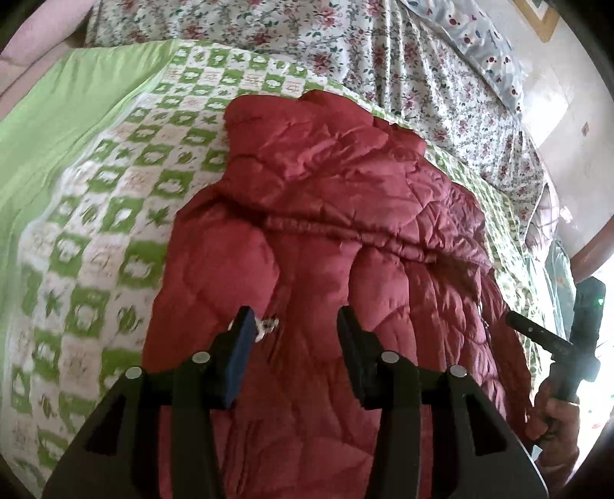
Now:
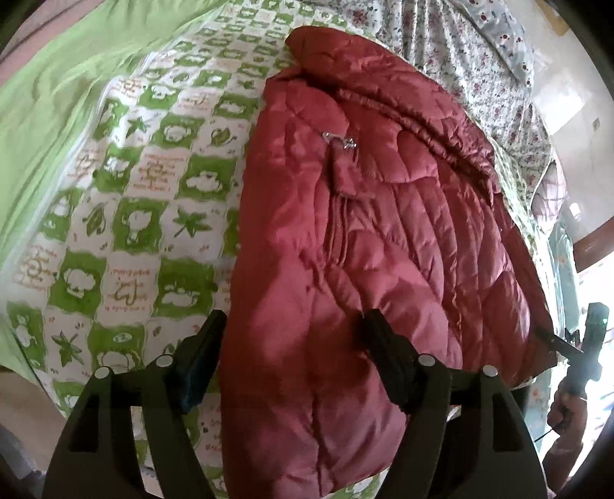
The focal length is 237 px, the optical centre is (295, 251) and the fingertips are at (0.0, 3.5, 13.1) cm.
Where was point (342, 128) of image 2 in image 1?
[265, 292]
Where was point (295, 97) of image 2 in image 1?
[201, 254]
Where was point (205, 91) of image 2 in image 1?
[110, 242]
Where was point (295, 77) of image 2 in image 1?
[211, 205]
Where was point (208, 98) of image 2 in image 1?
[112, 254]
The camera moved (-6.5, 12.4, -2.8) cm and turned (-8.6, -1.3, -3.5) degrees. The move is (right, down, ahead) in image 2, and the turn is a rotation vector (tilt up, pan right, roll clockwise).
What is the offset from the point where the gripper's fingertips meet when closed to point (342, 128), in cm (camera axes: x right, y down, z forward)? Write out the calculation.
Match in image 1: (265, 292)
Lens distortion: too large to triangulate
Depth by eye ≈ 20.8 cm
Right of the camera ≈ 4.7 cm
Down from the camera ≈ -12.1 cm
From the fingertips = (right, down, depth) - fingertips = (4.7, -12.1, 20.8) - (0.0, 3.5, 13.1) = (4.7, -15.6, 7.7) cm
Between the fingers? no
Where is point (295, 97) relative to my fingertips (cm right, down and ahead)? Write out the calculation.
Match in image 1: (201, 254)
Lens distortion: too large to triangulate
Depth by eye ≈ 19.4 cm
Right of the camera ≈ 0.0 cm
Down from the camera ≈ -14.9 cm
From the fingertips = (right, down, depth) - fingertips = (0.0, -14.9, 19.4) - (0.0, 3.5, 13.1) = (0.0, -18.4, 6.3) cm
Between the fingers? no
